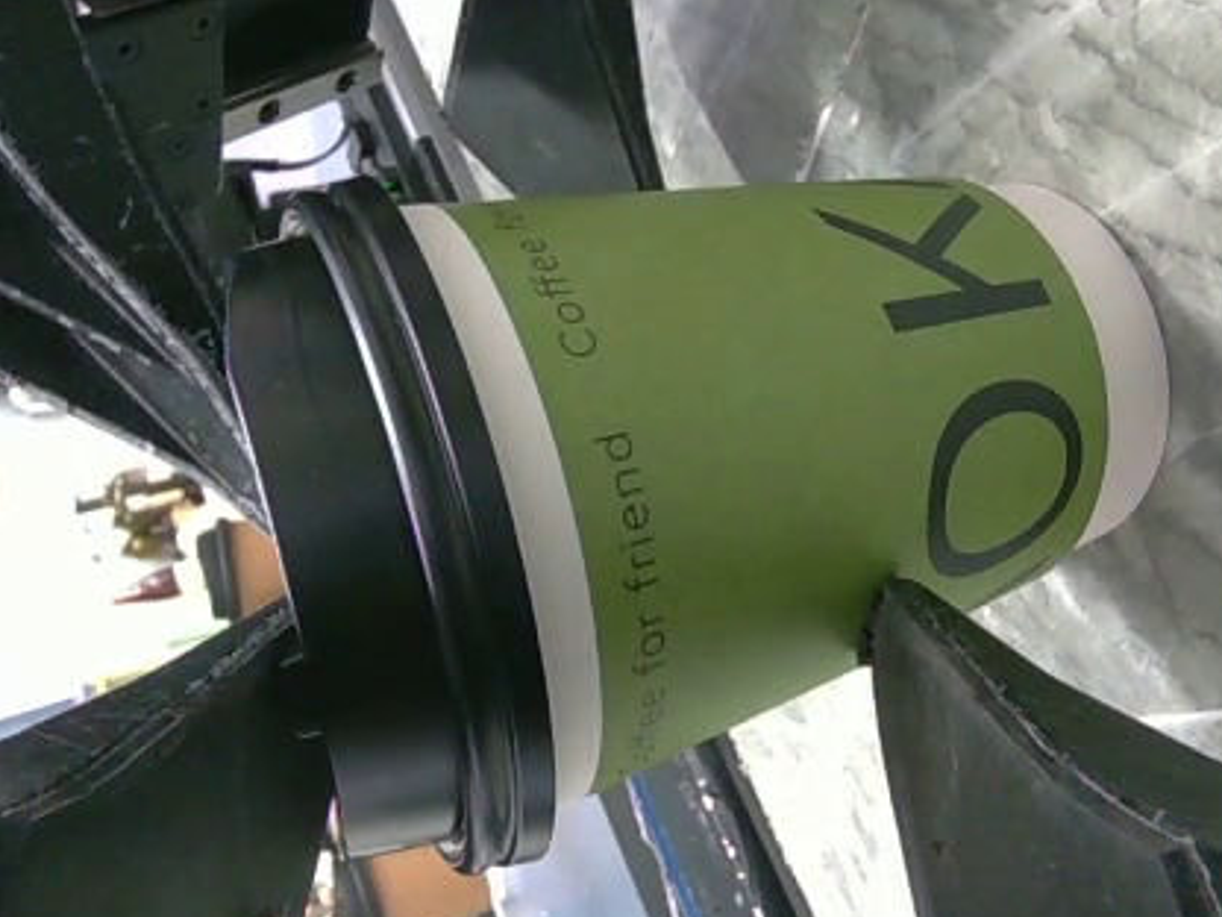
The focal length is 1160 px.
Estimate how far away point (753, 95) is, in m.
0.252
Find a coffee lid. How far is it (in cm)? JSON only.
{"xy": [353, 392], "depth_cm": 11.5}
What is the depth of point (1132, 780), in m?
0.082
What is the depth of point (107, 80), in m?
0.190
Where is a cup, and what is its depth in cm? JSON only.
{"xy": [603, 457], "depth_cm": 12.0}
